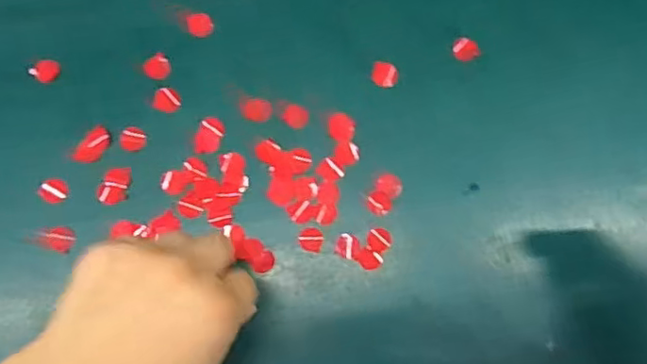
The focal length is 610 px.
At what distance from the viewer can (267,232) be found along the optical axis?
0.40 m

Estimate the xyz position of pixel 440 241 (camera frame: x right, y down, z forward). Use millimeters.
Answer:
(76, 39, 397)

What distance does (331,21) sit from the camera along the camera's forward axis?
0.42 m

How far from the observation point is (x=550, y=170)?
41.1cm

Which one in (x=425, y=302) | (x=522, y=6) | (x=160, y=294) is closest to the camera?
(x=160, y=294)

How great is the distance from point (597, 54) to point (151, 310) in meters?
0.34

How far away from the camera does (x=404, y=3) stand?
0.43m

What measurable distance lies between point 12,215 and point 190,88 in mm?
143

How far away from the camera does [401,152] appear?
15.96 inches

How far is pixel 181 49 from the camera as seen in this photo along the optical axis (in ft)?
1.38

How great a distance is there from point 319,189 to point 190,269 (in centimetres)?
13.6

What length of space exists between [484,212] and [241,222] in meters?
0.16

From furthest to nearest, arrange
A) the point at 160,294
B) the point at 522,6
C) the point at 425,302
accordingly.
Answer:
the point at 522,6
the point at 425,302
the point at 160,294

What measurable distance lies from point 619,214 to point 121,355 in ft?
1.05

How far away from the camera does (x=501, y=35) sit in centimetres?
42.4

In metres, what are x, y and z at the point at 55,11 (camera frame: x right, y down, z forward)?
(-0.184, -0.117, 0.419)

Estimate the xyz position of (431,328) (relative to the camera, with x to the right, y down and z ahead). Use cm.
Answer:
(6.9, 9.3, 38.8)

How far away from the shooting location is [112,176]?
405 mm

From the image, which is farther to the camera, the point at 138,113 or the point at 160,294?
the point at 138,113

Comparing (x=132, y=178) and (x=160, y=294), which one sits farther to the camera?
(x=132, y=178)

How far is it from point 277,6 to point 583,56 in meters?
0.22

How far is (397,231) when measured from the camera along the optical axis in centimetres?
39.7

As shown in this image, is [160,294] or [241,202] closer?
[160,294]
